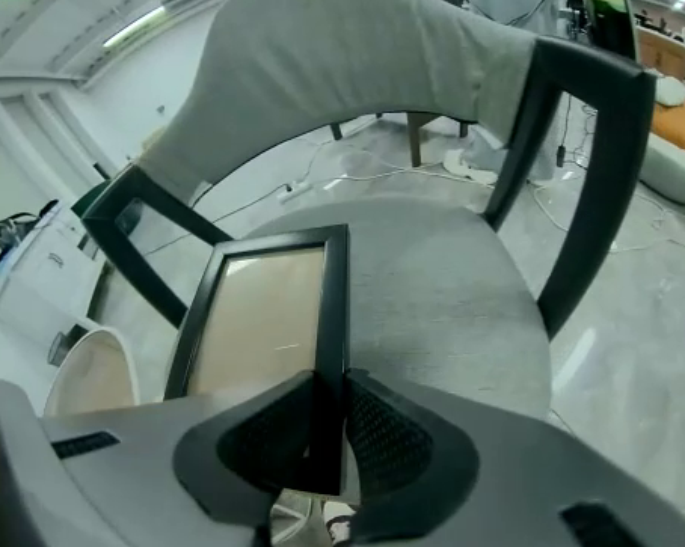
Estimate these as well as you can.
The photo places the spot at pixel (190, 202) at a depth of 12.3 inches.
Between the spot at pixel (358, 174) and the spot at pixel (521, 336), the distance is 45.5 inches.
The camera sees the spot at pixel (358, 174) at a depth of 45.5 inches.
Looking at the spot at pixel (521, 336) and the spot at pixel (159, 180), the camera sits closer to the spot at pixel (521, 336).
